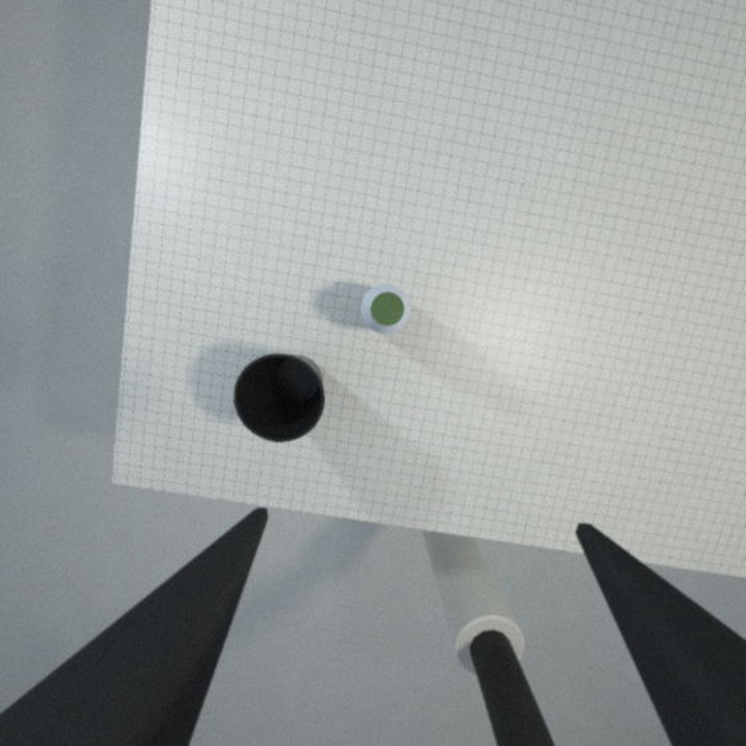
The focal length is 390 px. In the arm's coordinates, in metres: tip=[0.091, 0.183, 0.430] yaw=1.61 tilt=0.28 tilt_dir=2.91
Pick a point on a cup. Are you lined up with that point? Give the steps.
Cup: at (280, 396)
Spot straight below the gripper: (376, 365)
Gap right in the image ≈ -0.111 m
Gap up in the image ≈ -0.038 m
Image right, in the arm's axes = (cos(yaw), sin(yaw)) = (cos(1.61), sin(1.61)) = (-0.039, 0.999)
Image up, in the arm's axes = (-sin(yaw), cos(yaw)) = (-0.999, -0.039)
Move = gap right * image right + gap up * image up = -0.111 * (-0.039, 0.999) + (-0.038) * (-0.999, -0.039) = (0.042, -0.109) m
Goal = tip + move = (0.091, 0.183) + (0.042, -0.109) = (0.133, 0.074) m
Length of the move = sqrt(0.042^2 + (-0.109)^2) = 0.117 m
Lined up (within 0.02 m)? 0.117 >= 0.02, so no
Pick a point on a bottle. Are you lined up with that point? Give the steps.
Bottle: at (385, 308)
Spot straight below the gripper: (376, 365)
Gap right in the image ≈ 0.003 m
Gap up in the image ≈ 0.065 m
Image right, in the arm's axes = (cos(yaw), sin(yaw)) = (cos(1.61), sin(1.61)) = (-0.039, 0.999)
Image up, in the arm's axes = (-sin(yaw), cos(yaw)) = (-0.999, -0.039)
Move = gap right * image right + gap up * image up = 0.003 * (-0.039, 0.999) + 0.065 * (-0.999, -0.039) = (-0.065, 0.000) m
Goal = tip + move = (0.091, 0.183) + (-0.065, 0.000) = (0.026, 0.183) m
Length of the move = sqrt((-0.065)^2 + 0.000^2) = 0.065 m
Lined up (within 0.02 m)? 0.065 >= 0.02, so no
